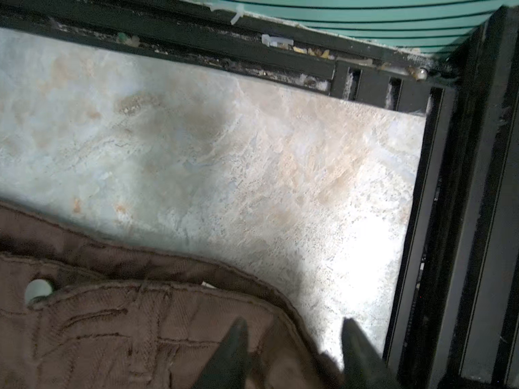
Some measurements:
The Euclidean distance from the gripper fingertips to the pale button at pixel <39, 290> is 14.2 cm.
